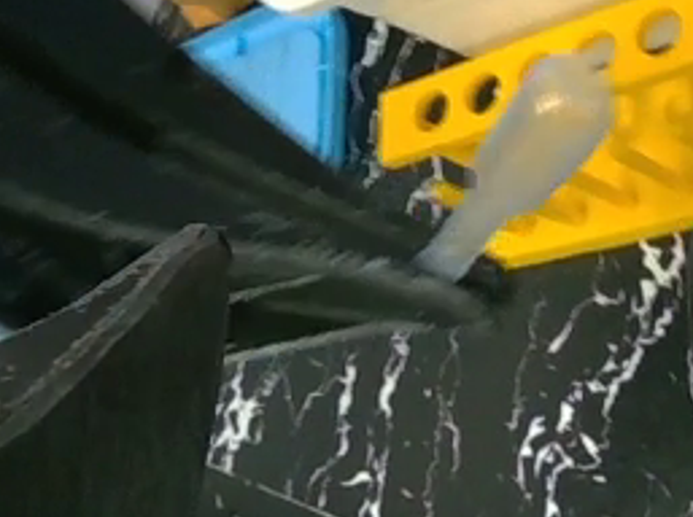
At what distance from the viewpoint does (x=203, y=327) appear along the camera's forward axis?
0.440 feet

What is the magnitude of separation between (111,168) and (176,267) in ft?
0.241

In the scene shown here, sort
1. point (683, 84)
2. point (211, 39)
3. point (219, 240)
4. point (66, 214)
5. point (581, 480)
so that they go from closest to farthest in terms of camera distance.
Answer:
point (219, 240)
point (66, 214)
point (683, 84)
point (581, 480)
point (211, 39)

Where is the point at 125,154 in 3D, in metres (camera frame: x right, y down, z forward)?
(-0.040, -0.020, 0.200)

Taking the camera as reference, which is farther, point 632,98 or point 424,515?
point 424,515

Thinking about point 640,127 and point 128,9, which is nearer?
point 128,9

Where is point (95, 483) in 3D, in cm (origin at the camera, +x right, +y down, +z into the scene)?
(-2.1, 1.9, 9.8)

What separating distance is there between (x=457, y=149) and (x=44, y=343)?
412 mm

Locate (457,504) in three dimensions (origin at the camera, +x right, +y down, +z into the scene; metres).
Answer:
(0.059, 0.127, 0.565)

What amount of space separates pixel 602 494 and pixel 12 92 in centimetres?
38.6

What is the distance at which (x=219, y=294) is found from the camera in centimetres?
14.2

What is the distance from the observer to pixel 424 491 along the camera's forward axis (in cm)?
58.2

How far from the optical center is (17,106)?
7.54 inches

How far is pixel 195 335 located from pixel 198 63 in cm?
9.6

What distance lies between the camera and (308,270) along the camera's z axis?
0.207m

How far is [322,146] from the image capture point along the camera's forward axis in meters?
0.696

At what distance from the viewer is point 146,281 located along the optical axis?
0.412ft

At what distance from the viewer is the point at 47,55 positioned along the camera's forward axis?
0.639 ft

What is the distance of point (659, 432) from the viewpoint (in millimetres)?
487

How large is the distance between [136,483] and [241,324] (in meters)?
0.119

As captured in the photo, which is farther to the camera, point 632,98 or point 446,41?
point 446,41

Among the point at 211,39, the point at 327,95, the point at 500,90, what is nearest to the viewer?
the point at 500,90

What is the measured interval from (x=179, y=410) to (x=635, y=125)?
40.7 centimetres
